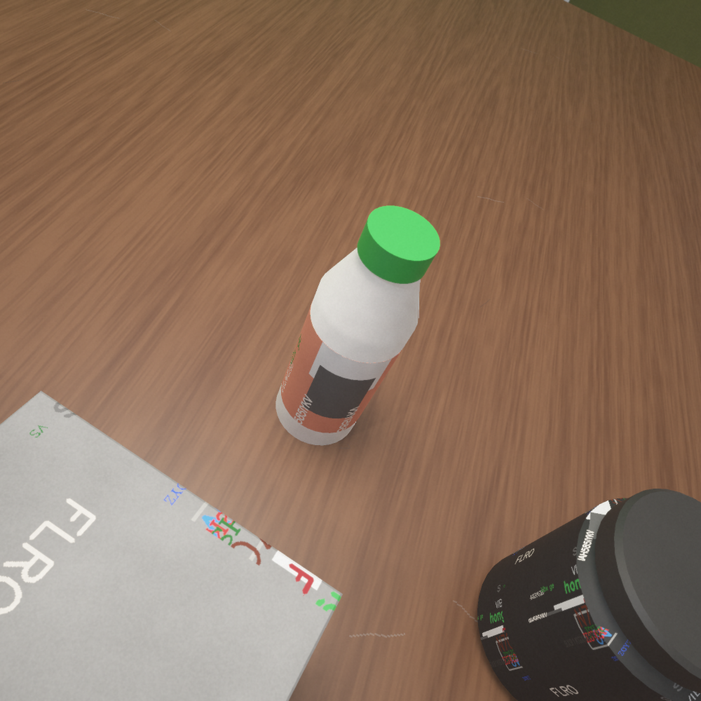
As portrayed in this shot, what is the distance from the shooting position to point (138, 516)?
17.3cm

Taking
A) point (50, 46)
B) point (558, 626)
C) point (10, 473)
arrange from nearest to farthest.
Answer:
point (10, 473) → point (558, 626) → point (50, 46)

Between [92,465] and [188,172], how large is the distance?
281 millimetres

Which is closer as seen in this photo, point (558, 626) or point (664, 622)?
point (664, 622)

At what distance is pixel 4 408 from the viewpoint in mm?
265

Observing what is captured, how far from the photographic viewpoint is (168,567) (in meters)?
0.168

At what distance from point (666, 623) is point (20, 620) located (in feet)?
0.650

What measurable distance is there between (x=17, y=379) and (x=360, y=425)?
0.180 m

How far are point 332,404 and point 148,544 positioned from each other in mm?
118

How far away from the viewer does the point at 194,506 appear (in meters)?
0.180

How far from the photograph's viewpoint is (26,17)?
1.487ft

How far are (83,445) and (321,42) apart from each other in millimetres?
541

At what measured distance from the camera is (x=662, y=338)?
0.458m

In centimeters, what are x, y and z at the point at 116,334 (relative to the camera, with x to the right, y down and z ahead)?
(-13.0, -0.9, 30.7)

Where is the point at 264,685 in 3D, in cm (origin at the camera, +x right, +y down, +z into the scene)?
(-2.5, 9.6, 15.7)

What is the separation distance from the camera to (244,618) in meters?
0.166

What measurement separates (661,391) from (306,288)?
279 mm

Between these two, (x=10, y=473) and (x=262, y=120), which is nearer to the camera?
(x=10, y=473)

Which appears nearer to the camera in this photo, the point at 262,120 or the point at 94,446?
the point at 94,446

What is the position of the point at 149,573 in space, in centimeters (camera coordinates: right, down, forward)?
(-6.0, 6.7, 16.5)

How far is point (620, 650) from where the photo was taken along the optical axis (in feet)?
0.632

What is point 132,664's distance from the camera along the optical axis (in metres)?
0.151

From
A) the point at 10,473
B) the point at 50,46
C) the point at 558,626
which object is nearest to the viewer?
the point at 10,473
